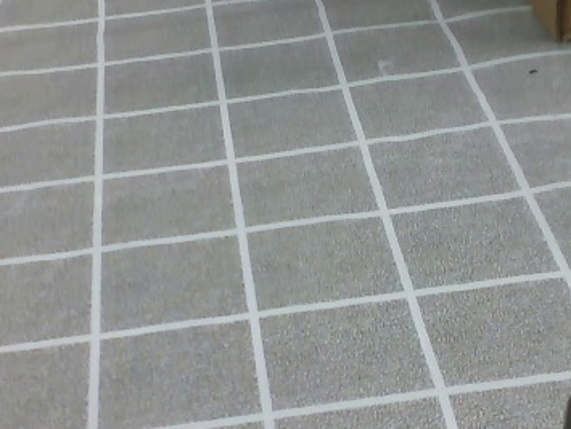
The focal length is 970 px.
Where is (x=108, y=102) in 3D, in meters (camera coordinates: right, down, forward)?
(-0.071, -0.045, 0.393)

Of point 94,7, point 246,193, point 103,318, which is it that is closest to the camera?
point 103,318

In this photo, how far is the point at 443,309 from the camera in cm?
29.3

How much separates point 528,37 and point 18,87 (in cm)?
21.0

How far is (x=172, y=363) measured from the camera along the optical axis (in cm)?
28.4

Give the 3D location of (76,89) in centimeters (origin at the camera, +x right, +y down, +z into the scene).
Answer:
(-8.6, -5.1, 40.2)

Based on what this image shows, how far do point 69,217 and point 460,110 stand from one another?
0.150 m

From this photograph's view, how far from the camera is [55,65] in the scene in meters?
0.417

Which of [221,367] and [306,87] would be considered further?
[306,87]

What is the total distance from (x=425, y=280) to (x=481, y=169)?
0.059 m

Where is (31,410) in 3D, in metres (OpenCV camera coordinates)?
(-0.072, 0.056, 0.275)

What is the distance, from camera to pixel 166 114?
383mm

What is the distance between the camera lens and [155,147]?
0.368 metres

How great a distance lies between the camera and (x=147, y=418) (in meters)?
0.270

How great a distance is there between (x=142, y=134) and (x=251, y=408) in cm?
14.3

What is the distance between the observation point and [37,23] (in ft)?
1.462

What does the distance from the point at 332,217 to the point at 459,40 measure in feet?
0.394

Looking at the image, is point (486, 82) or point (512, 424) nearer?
point (512, 424)

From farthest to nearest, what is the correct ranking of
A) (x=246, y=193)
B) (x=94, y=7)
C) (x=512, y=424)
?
(x=94, y=7), (x=246, y=193), (x=512, y=424)

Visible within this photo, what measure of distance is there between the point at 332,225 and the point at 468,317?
0.195 feet

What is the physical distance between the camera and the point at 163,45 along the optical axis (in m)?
0.423

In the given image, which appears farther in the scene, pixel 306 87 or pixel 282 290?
pixel 306 87

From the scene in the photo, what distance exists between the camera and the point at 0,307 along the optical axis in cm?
30.7
